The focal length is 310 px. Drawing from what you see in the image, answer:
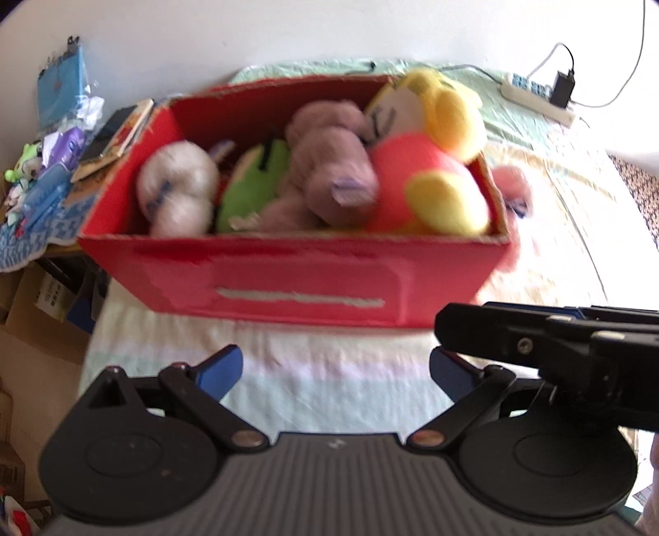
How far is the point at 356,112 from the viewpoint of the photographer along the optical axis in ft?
0.66

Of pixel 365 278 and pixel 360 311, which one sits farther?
pixel 360 311

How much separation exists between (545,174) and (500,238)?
0.32 metres

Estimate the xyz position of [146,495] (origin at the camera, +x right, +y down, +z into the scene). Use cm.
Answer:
(-3.4, 3.8, 3.5)

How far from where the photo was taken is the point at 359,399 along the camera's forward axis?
0.23m

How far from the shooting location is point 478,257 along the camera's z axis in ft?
0.52

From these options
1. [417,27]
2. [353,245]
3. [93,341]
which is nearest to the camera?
[353,245]

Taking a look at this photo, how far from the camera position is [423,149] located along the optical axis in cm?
17.6

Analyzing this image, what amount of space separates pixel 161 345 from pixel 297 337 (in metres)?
0.14

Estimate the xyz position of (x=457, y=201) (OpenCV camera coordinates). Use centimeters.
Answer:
(5.5, -3.4, 13.3)

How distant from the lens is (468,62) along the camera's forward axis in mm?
523

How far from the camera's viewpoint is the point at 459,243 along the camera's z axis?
0.15 meters

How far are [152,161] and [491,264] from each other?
0.27m

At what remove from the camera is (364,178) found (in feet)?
0.56

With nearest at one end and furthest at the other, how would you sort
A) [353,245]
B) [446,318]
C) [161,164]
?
[446,318] → [353,245] → [161,164]

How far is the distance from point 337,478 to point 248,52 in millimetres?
751

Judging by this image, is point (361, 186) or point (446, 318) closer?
point (446, 318)

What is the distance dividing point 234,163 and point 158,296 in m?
0.18

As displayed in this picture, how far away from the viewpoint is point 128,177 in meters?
0.22

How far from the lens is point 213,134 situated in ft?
0.98

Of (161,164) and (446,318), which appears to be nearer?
(446,318)

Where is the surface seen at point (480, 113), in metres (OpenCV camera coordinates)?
(0.238, -0.272, 0.429)

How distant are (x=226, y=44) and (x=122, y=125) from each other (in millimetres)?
289
